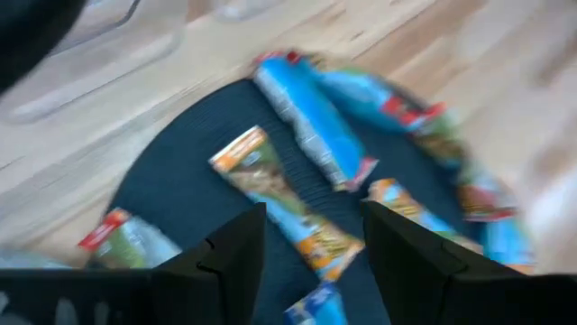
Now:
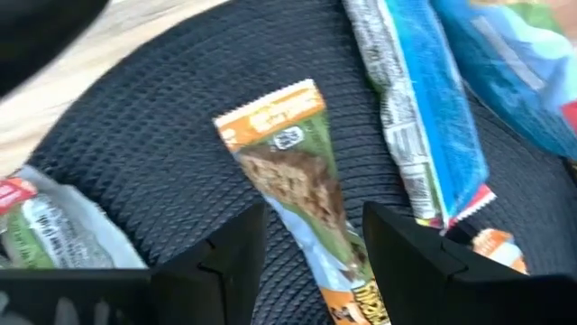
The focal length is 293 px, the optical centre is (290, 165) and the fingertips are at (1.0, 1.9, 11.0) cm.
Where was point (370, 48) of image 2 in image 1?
[278, 105]
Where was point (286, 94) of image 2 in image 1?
[244, 136]
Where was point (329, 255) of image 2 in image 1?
[292, 216]
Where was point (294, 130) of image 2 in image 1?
[254, 153]
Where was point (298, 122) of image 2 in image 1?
[255, 148]
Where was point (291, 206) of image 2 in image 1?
[263, 192]
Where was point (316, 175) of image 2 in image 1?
[272, 172]
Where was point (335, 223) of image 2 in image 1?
[289, 194]
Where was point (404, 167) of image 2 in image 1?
[318, 160]
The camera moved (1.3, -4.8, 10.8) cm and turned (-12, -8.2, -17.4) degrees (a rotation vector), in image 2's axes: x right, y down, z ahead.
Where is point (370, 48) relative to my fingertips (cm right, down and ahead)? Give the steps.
Same point in image 1: (278, 105)
Lens distortion: small, but the parallax is too slight for a reliable depth
Depth ≈ 13.4 cm
Right of the camera = (x - centre x) × depth / focal length = (370 - 290) × 13.4 / 293 = 3.7 cm
Down from the camera = (y - centre y) × depth / focal length = (48 - 165) × 13.4 / 293 = -5.4 cm
From the fingertips = (right, down, depth) - fingertips = (3.7, -5.4, 13.4) - (1.0, 1.9, 11.0) = (2.7, -7.3, 2.4) cm
Would the fingertips close on that exact spot? no
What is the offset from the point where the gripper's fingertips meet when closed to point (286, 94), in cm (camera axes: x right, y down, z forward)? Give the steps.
Same point in image 1: (244, 136)
Lens distortion: small
Without the rotation = (244, 136) rotated by (12, 8.2, 17.4) degrees = (305, 67)
Shift in y = 67 - 94 = -27 px
Pixels from centre = 67 - 165 = -98 px
Depth = (focal length × move down - pixels from centre × move ahead) / shift = (293 × (-4.8) - (-98) × 10.8) / (-27) = (-1406.4 - (-1058.4)) / (-27) = -348 / (-27) = 12.9 cm
Right of the camera = (x - centre x) × depth / focal length = (286 - 290) × 12.9 / 293 = -0.2 cm
Down from the camera = (y - centre y) × depth / focal length = (94 - 165) × 12.9 / 293 = -3.1 cm
From the fingertips = (right, down, depth) - fingertips = (-0.2, -3.1, 12.9) - (1.0, 1.9, 11.0) = (-1.2, -5.0, 1.9) cm
Would the fingertips close on that exact spot? no
